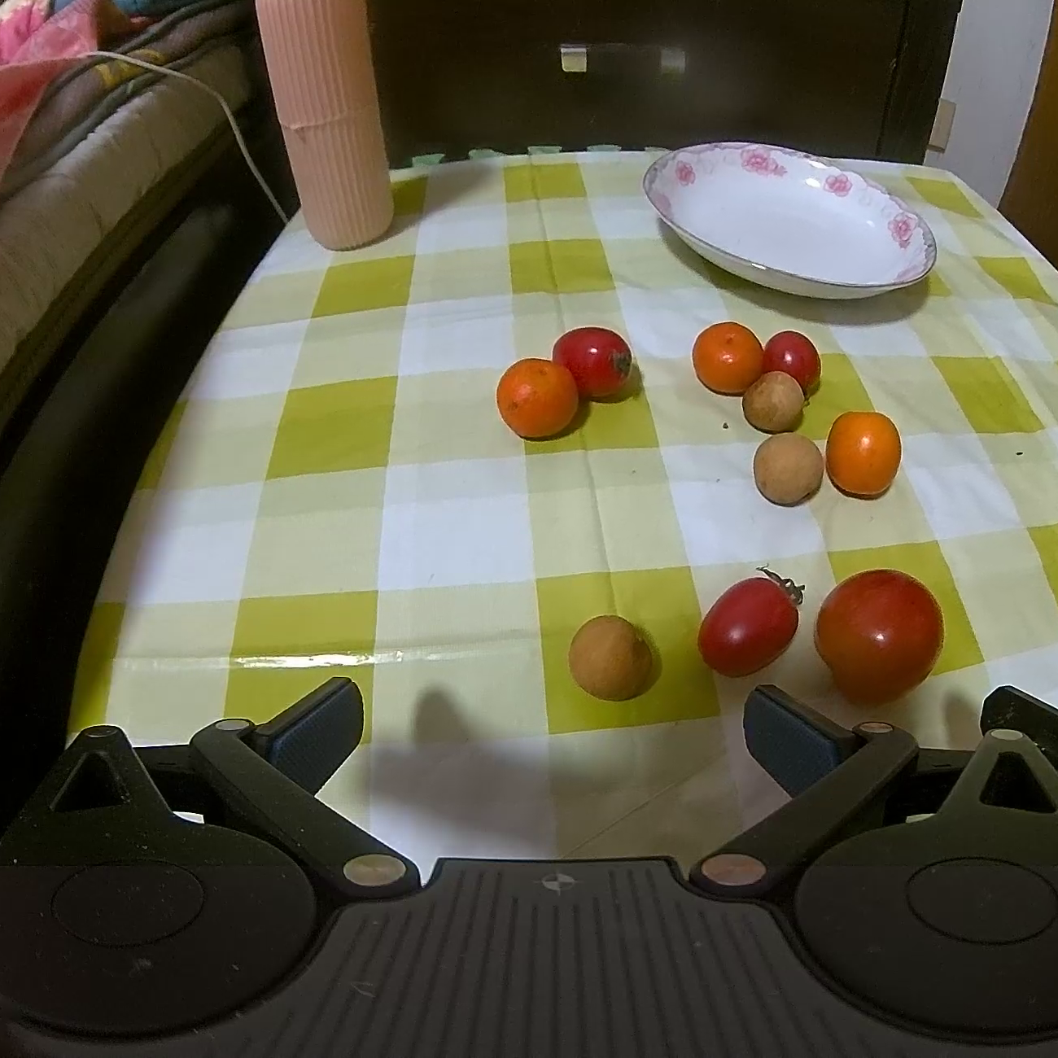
What width must the gripper clear to close on the brown fruit at pixel 610,659?
-> 2.5 cm
Please give distance of the tall ribbed pink container at pixel 353,177 from the brown fruit at pixel 610,659.
(a) 29.9 cm
(b) 14.8 cm
(c) 7.3 cm
(d) 60.5 cm
-> a
Figure out whether the tall ribbed pink container at pixel 353,177 or the brown fruit at pixel 610,659 is nearer the camera.
(a) the tall ribbed pink container
(b) the brown fruit
-> b
